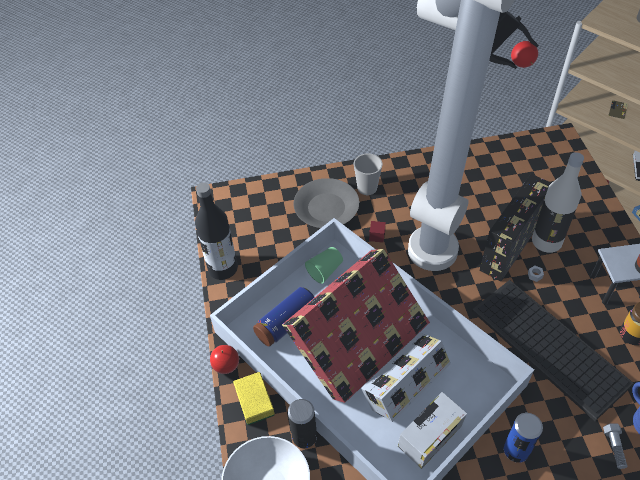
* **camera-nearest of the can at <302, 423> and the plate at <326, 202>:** The can
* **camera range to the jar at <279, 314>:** 5.3 feet
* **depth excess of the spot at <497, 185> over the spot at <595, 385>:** 1.3 feet
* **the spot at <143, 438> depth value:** 7.8 feet
